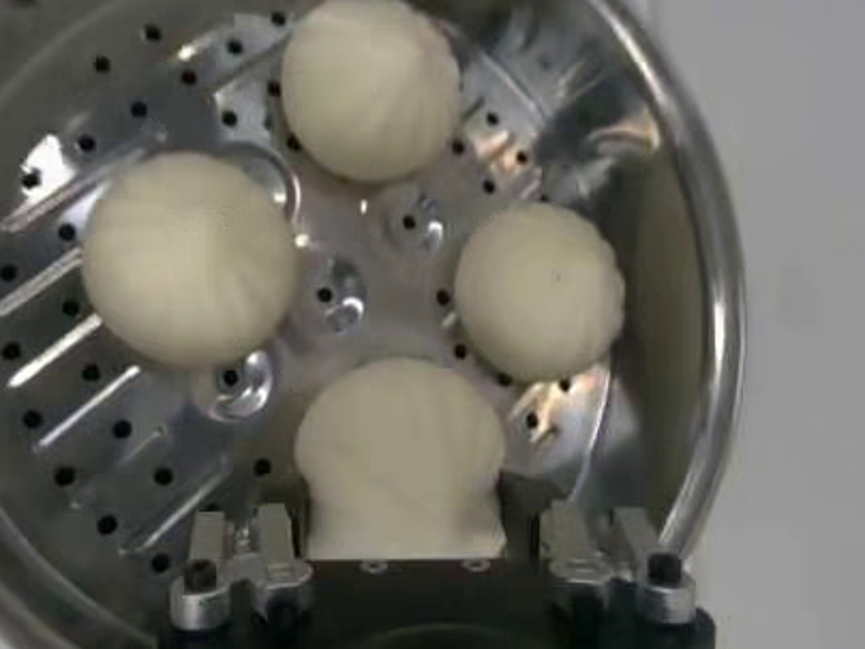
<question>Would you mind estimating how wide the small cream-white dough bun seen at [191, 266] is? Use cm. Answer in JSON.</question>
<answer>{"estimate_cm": 6.9}</answer>
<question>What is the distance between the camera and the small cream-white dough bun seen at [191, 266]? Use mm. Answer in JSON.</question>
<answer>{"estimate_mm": 220}</answer>
